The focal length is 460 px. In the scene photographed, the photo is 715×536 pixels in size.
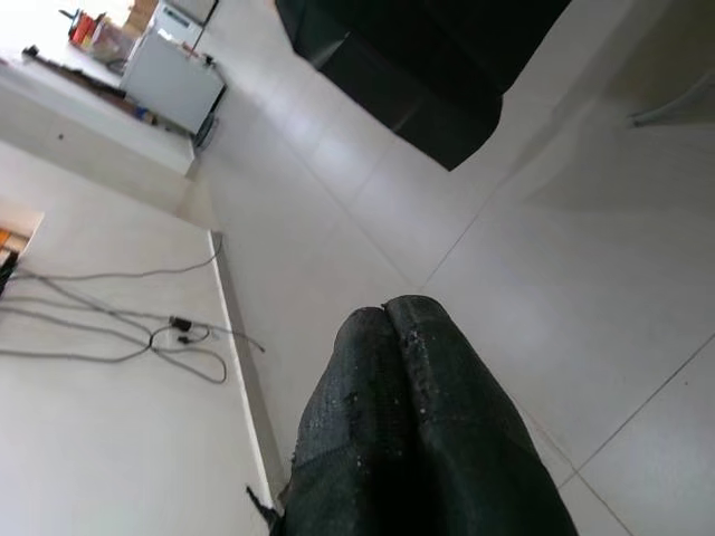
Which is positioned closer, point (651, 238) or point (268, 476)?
point (651, 238)

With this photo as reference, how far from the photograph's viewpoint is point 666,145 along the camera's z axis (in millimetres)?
806

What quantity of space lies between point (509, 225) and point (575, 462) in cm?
47.5

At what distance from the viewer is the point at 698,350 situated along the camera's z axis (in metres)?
0.674

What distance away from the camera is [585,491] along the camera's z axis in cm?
71.5

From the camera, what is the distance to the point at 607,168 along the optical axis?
858 millimetres

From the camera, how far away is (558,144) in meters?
0.952

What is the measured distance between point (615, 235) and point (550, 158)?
0.226 meters

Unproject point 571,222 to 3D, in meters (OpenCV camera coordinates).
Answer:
(0.403, -0.087, 0.875)

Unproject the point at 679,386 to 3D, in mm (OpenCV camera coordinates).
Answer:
(472, 176, 675)

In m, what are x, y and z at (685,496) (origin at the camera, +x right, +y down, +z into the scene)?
(0.445, 0.313, 0.627)

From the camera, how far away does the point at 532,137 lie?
3.327 ft

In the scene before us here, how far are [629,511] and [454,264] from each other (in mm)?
569

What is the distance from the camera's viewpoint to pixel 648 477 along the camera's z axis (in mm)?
664

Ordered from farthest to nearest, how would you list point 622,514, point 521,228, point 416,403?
point 521,228, point 622,514, point 416,403

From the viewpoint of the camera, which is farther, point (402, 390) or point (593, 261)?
point (593, 261)

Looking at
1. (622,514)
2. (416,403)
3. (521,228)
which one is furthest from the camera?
(521,228)

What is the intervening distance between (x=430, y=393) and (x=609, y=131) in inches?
38.46

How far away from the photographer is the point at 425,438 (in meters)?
0.062

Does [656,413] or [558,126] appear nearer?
[656,413]

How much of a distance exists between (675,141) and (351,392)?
95.1cm

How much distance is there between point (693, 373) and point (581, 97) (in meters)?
0.582

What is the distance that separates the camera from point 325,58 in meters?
0.682
